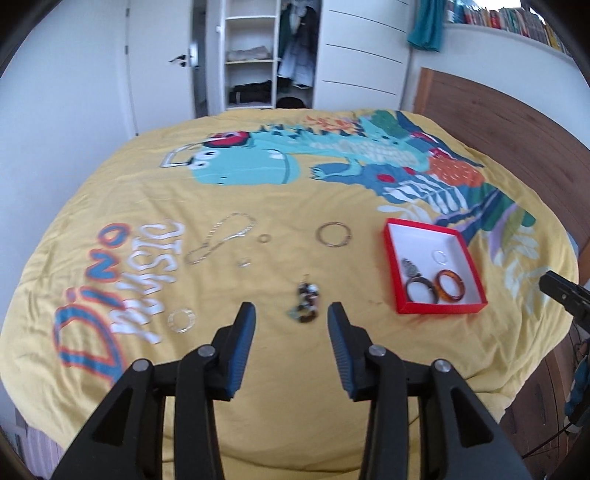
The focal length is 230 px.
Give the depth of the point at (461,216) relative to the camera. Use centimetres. 52.5 cm
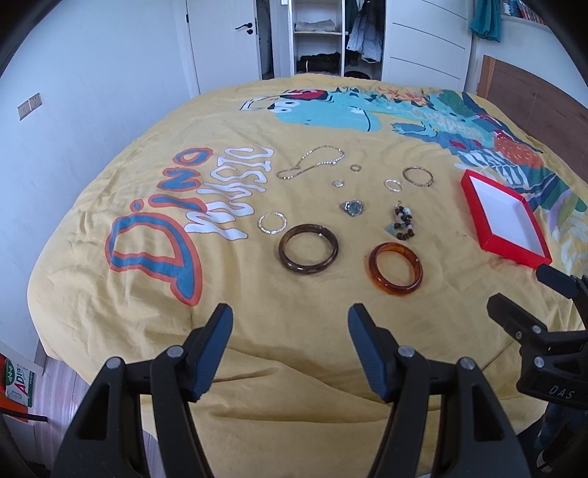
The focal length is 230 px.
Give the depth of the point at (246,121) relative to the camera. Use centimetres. 57.9 cm
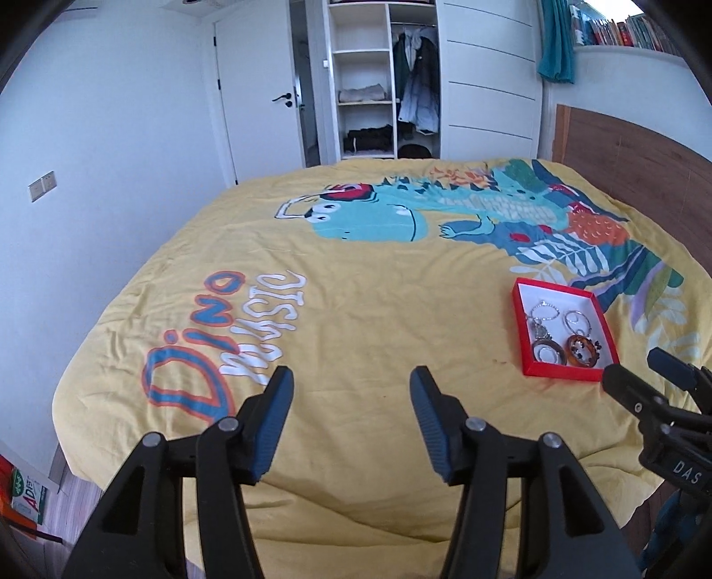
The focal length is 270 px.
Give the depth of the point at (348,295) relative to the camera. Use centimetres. 52.2 cm
